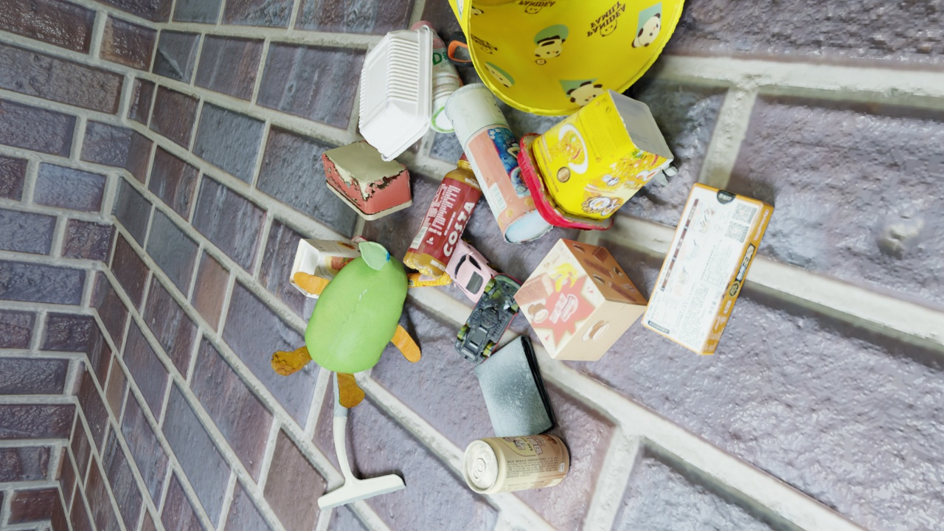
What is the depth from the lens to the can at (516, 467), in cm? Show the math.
Edge pixels: (462, 468), (569, 457)
Actual size across the view ≈ 12.0 cm
Size in pixels = √((569 - 462)² + (468 - 457)²) = 108 px
Focal length ≈ 680 px
Distance = focal length · actual size / size in pixels = 680 · 12.0 / 108 = 75.6 cm
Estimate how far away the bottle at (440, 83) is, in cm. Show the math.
Edge pixels: (428, 21), (450, 133)
Actual size across the view ≈ 16.9 cm
Size in pixels = √((450 - 428)² + (133 - 21)²) = 114 px
Distance = focal length · actual size / size in pixels = 680 · 16.9 / 114 = 100.8 cm
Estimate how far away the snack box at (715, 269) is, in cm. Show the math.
Edge pixels: (734, 193), (676, 342)
Actual size across the view ≈ 15.5 cm
Size in pixels = √((734 - 676)² + (342 - 193)²) = 160 px
Distance = focal length · actual size / size in pixels = 680 · 15.5 / 160 = 65.9 cm
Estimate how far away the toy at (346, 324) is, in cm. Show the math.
Edge pixels: (358, 242), (357, 405)
Actual size across the view ≈ 24.2 cm
Size in pixels = √((358 - 357)² + (405 - 242)²) = 163 px
Distance = focal length · actual size / size in pixels = 680 · 24.2 / 163 = 101.0 cm
